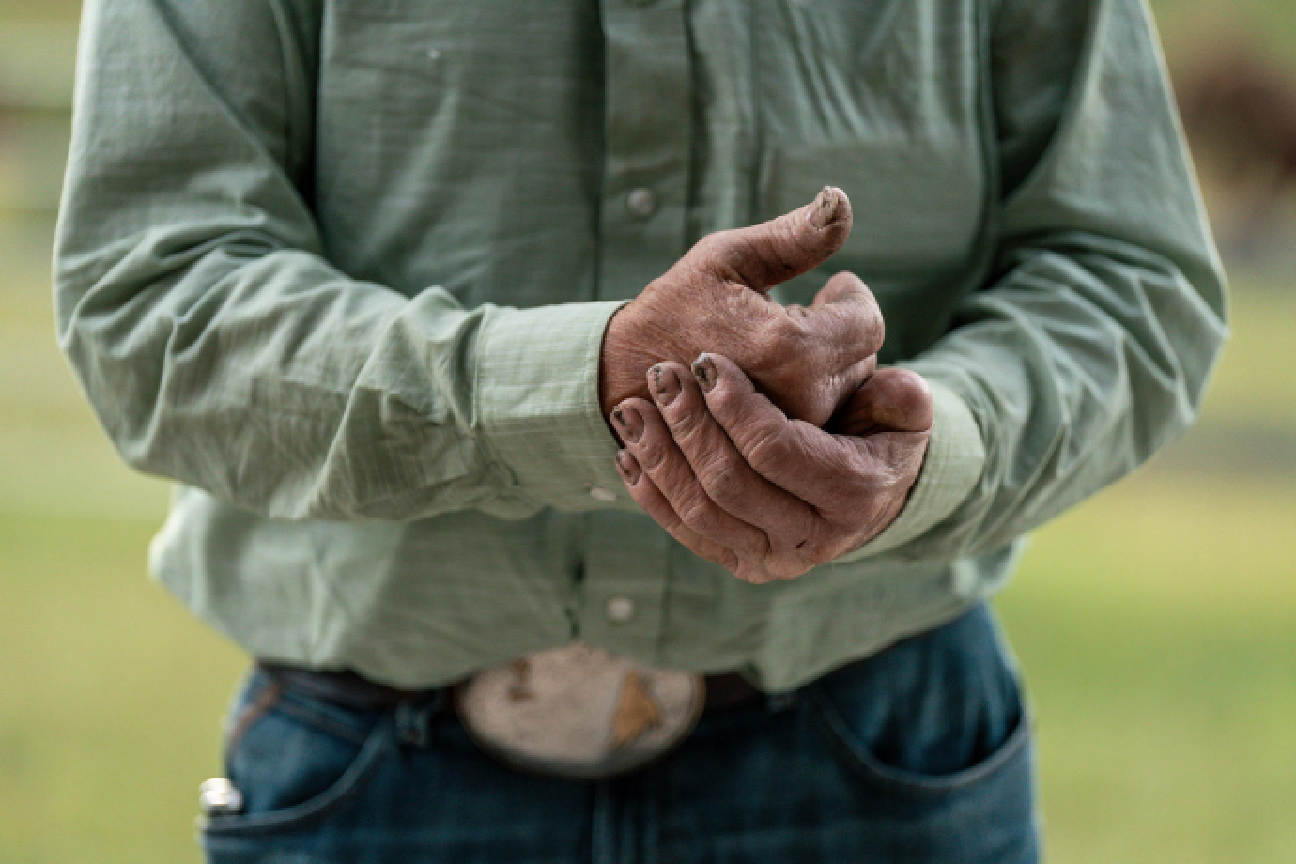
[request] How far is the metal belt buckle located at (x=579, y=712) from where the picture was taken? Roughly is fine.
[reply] 0.85 meters
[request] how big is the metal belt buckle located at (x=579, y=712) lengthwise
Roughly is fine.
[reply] 0.11 meters
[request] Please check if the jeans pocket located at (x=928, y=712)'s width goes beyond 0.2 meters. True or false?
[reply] false
